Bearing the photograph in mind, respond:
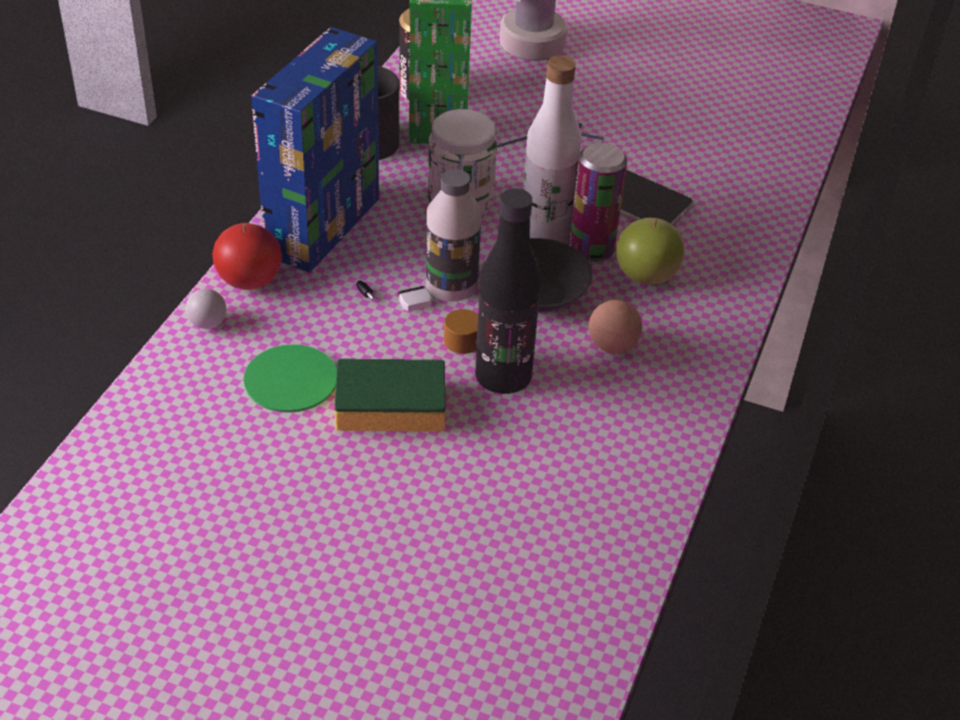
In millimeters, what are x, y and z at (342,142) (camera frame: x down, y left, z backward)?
(-238, 150, -1526)

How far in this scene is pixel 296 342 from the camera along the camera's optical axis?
148.6cm

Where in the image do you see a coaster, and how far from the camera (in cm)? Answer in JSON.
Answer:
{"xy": [290, 378], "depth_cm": 144.1}

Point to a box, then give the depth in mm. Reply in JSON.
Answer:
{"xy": [318, 145], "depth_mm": 1477}

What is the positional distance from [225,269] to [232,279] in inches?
0.52

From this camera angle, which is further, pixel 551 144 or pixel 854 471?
pixel 854 471

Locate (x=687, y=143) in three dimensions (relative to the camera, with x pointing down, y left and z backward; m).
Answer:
(-0.276, -0.264, -1.778)

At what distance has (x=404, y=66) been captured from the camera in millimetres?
1785

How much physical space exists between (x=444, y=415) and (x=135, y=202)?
1753 millimetres

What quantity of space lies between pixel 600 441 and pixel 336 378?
273 millimetres

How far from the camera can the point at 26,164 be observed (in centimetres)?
302.7

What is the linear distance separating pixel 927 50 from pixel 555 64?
39.9 cm

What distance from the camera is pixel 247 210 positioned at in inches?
115.90

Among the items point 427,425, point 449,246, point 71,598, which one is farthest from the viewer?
point 449,246

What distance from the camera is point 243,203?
296.0 centimetres

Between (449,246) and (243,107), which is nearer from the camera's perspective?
(449,246)

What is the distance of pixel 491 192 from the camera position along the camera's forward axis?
164.4cm

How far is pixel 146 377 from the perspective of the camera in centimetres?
144.0

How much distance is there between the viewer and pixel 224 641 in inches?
47.77
